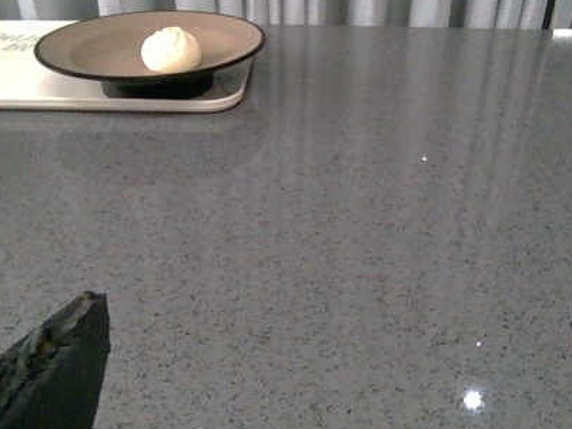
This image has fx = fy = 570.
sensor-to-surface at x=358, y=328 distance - 302mm
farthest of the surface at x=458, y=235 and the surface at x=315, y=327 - The surface at x=458, y=235
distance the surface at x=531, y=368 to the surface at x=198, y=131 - 323mm
